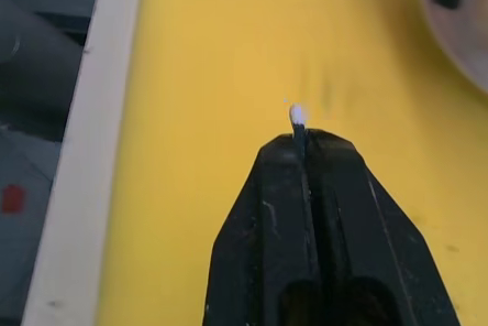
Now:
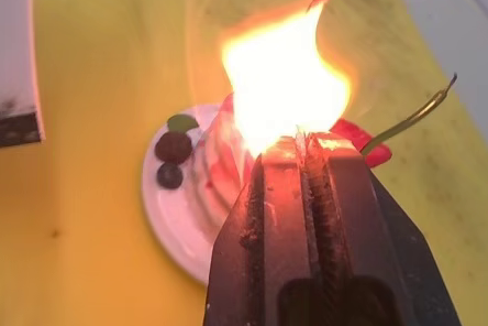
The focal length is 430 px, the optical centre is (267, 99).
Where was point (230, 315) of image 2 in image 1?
on the gripper
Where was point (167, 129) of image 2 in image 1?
out of view
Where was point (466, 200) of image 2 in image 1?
out of view
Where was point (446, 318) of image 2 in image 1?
on the gripper
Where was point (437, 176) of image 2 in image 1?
out of view
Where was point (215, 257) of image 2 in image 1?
on the gripper
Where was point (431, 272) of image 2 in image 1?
on the gripper
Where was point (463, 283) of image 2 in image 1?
out of view
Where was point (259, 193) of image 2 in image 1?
on the gripper
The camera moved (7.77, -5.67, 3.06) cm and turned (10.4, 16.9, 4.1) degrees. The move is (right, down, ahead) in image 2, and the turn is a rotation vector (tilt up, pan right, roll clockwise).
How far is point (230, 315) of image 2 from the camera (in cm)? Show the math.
In image 1: it moves with the camera, so can't triangulate
Estimated depth ≈ 5.7 cm
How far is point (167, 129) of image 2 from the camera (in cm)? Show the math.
In image 1: out of view, so can't triangulate
Estimated depth ≈ 25.0 cm
